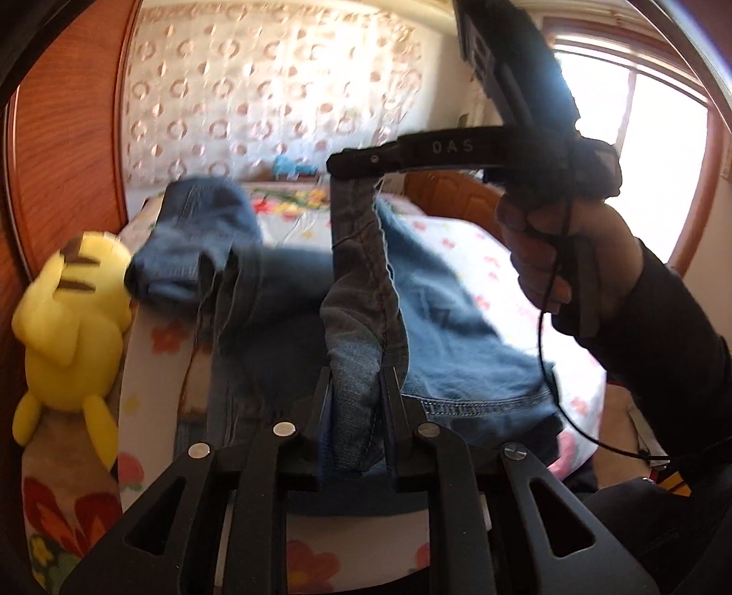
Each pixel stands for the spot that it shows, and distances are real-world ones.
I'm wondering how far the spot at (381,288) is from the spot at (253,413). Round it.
Around 11 cm.

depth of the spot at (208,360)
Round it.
Roughly 19 cm.

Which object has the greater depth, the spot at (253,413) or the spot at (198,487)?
The spot at (253,413), it's more distant.

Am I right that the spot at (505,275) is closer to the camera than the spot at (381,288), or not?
No

